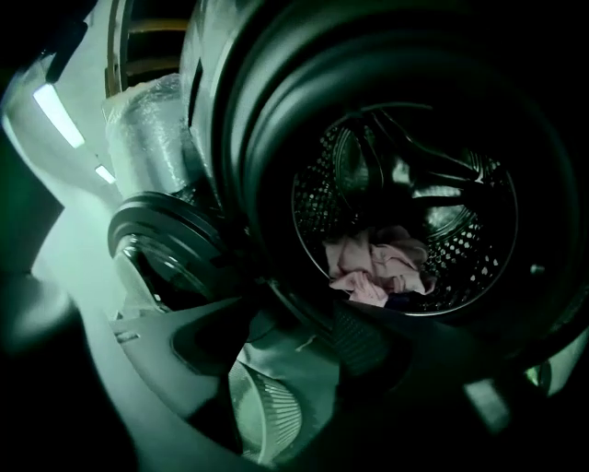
(1) Would you say pixel (254, 233) sits under 20 inches away from the camera? (yes/no)
Solution: yes
(2) Would you say pixel (300, 357) sits under 7.1 inches away from the camera? (yes/no)
Solution: no
(3) Would you say pixel (243, 148) sits under 10 inches away from the camera? (yes/no)
Solution: yes
(4) Would you say pixel (216, 287) sits under 16 inches away from the camera? (yes/no)
Solution: yes
(5) Would you say pixel (321, 318) sits under 5.1 inches away from the camera? (yes/no)
Solution: no
(6) How much distance separates the camera from pixel (202, 251)?
Solution: Maybe 9.0 inches.
